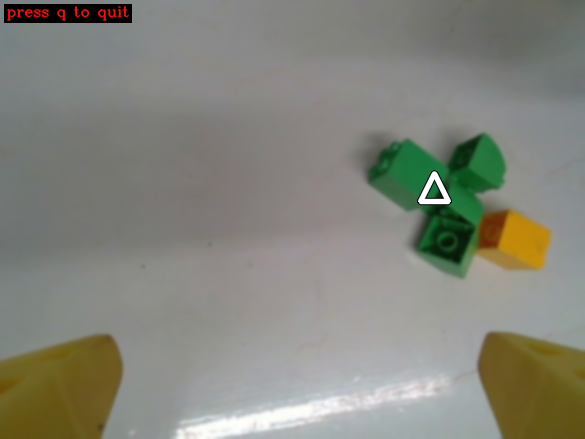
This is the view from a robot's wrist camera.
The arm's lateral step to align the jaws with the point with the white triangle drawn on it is 9.5 centimeters to the right.
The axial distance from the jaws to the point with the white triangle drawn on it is 16.4 centimeters.
